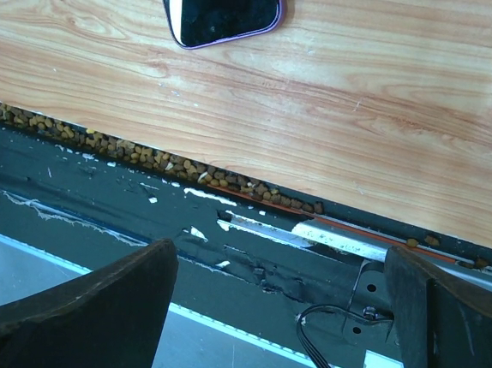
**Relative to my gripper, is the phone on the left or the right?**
left

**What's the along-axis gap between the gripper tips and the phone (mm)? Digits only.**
127

